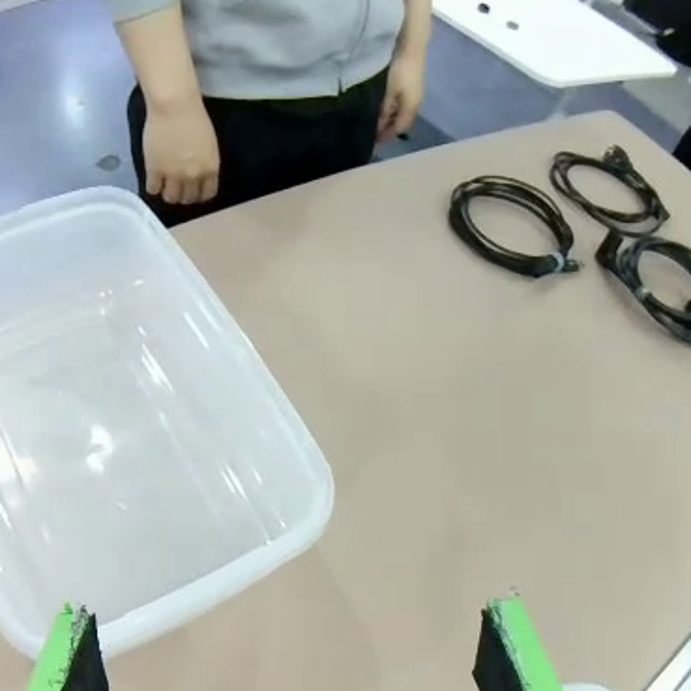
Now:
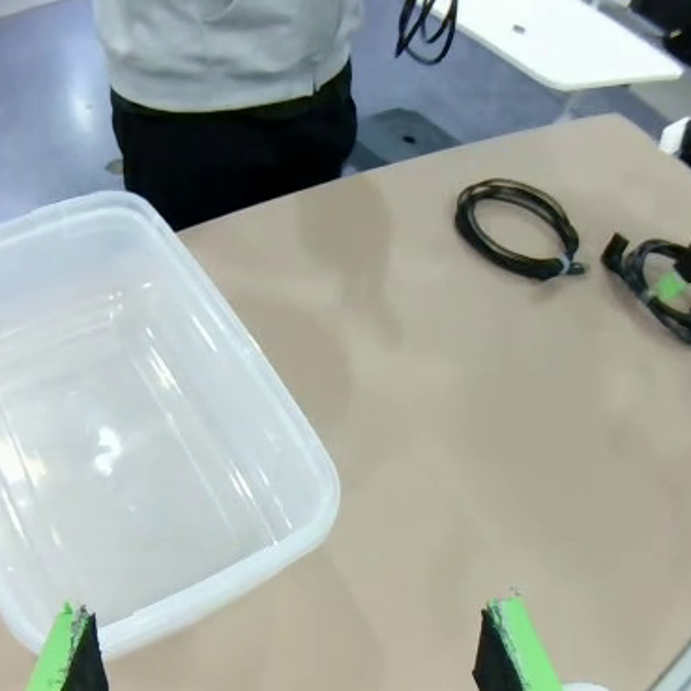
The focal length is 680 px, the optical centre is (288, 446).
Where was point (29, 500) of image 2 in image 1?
[19, 499]
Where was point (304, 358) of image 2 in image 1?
[297, 355]
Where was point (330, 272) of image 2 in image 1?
[323, 269]
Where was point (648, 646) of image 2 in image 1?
[644, 645]
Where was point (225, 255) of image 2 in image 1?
[217, 252]
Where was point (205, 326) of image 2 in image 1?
[197, 323]
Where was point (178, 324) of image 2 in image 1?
[170, 321]
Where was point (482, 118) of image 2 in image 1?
[475, 115]
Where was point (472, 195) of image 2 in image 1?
[466, 192]
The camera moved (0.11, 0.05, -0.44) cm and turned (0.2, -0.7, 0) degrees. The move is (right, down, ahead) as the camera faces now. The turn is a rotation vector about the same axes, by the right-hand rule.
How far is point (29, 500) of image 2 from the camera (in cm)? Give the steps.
In image 1: (19, 499)
Lens distortion: too large to triangulate
Depth by eye ≈ 48.4 cm
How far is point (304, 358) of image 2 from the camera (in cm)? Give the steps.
In image 1: (297, 355)
Lens distortion: small
Without the rotation = (297, 355) rotated by (-0.2, 0.7, 0) degrees = (305, 357)
Disparity in x = 305 − 304 = 1 px, too small to triangulate
Depth by eye ≈ 59.4 cm
